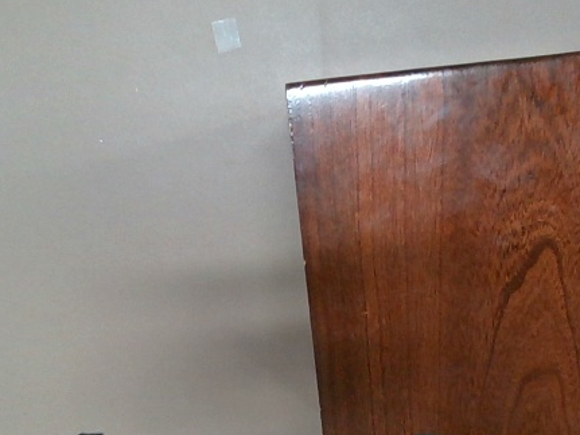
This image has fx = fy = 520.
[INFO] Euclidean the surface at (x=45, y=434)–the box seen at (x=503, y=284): 53.5 centimeters
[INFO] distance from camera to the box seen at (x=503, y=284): 33.9 centimeters
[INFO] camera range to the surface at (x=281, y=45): 52.5 centimeters
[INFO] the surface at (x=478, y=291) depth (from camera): 34.0 centimeters
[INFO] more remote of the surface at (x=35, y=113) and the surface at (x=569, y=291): The surface at (x=35, y=113)
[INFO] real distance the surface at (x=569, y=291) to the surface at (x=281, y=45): 34.6 centimeters
